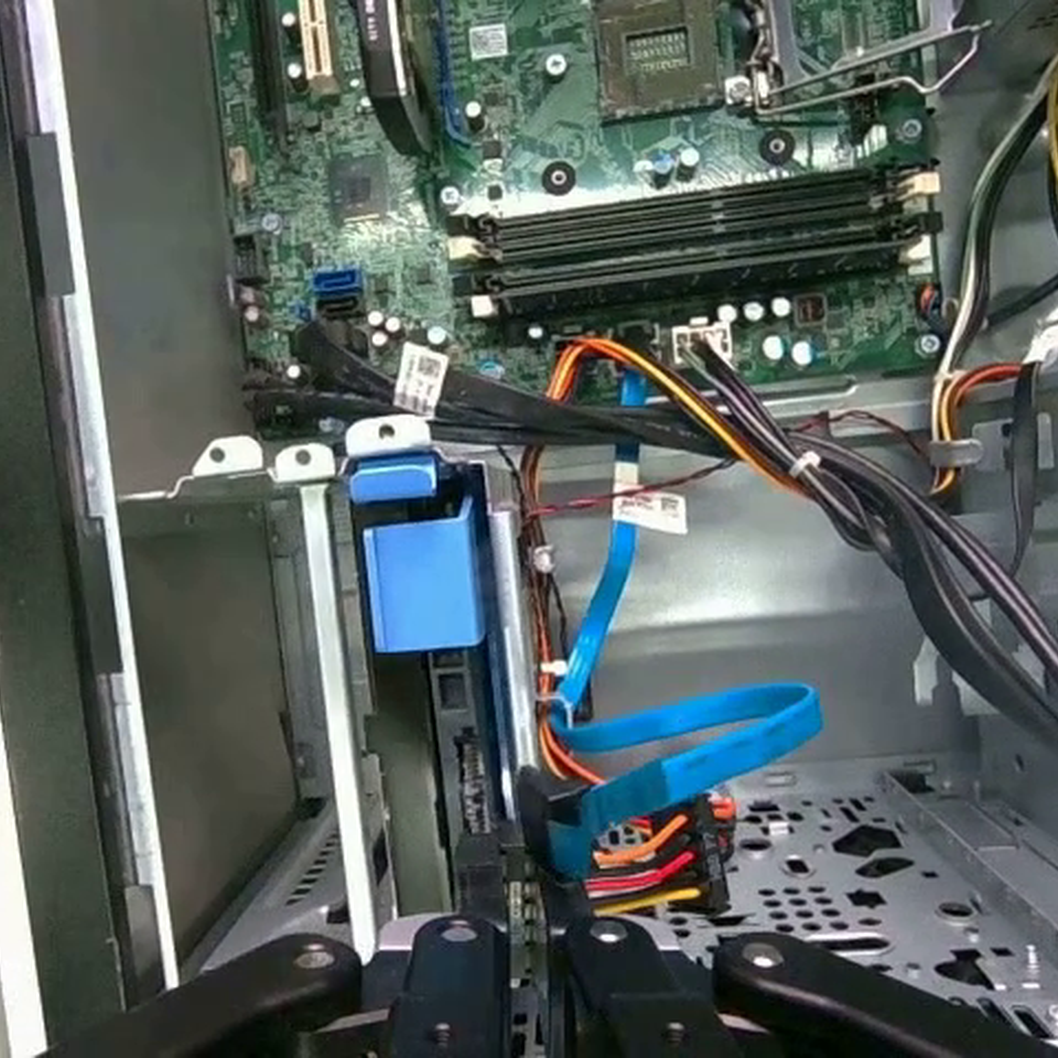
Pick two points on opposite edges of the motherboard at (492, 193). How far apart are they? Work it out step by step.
Actual size ≈ 24.2 cm
Endpoints: (230, 193), (933, 193)
Size in the image = 933 − 230 = 703 px
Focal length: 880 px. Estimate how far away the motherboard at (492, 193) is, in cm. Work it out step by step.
Depth = focal length × actual size ÷ size in the image = 880 × 24.2 ÷ 703 = 30.3 cm
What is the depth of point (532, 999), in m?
0.129
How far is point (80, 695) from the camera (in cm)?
17.2
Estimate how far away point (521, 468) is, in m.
0.264
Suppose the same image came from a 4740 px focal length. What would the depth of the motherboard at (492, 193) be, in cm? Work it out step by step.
Depth = focal length × actual size ÷ size in the image = 4740 × 24.2 ÷ 703 = 163.2 cm
